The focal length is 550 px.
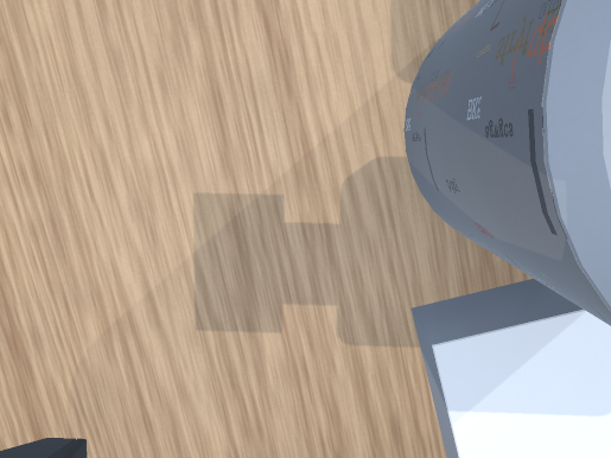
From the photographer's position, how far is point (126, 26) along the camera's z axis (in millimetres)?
163

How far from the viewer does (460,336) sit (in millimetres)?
142

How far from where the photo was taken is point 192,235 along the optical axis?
0.565 feet

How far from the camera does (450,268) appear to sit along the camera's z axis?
0.564 ft

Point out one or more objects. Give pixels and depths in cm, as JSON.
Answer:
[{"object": "block", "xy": [568, 409], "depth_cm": 14.3}]

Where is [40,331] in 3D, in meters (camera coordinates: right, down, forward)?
(-0.087, 0.034, 0.178)

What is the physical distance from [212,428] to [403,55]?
13.4 cm

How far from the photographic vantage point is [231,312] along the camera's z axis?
176 mm

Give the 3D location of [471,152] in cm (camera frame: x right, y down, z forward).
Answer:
(2.8, -1.3, 9.3)

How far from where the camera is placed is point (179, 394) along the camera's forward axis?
0.180 metres

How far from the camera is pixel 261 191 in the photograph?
0.557ft

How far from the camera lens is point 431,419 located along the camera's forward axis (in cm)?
17.9
